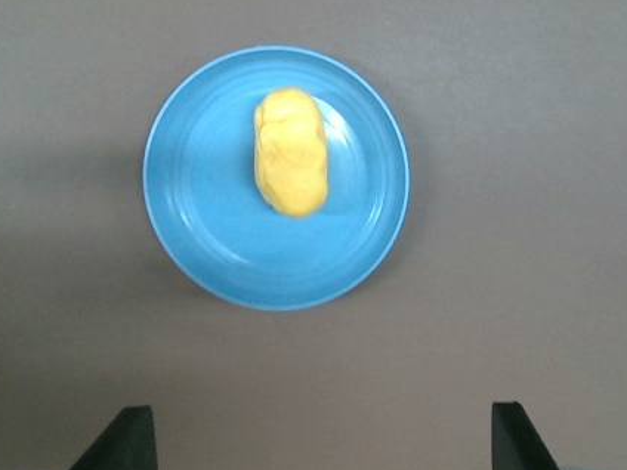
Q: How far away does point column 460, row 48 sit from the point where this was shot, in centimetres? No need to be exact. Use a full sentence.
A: Measured from the camera, point column 460, row 48 is 42cm away.
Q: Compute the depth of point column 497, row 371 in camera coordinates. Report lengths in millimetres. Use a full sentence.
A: The distance between the lens and point column 497, row 371 is 473mm.
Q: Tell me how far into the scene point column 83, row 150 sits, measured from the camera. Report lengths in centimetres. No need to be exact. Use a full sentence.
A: Point column 83, row 150 sits 45cm from the camera.
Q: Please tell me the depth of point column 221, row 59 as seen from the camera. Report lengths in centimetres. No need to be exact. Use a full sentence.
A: The distance between the lens and point column 221, row 59 is 41cm.
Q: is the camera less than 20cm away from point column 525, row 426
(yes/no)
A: Yes.
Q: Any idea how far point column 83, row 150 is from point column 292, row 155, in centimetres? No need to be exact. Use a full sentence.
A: Taking depth into account, point column 83, row 150 and point column 292, row 155 are 17cm apart.
